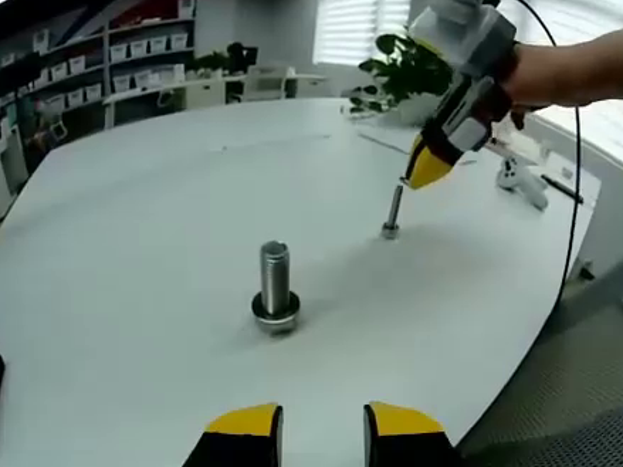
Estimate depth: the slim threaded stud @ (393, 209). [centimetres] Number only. 32.3
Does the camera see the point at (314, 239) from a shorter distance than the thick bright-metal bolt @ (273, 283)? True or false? False
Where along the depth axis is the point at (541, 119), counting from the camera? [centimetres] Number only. 162.4
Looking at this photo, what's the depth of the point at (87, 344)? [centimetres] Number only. 18.4
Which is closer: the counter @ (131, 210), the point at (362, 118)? counter @ (131, 210)
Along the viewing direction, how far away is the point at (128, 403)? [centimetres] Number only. 15.1
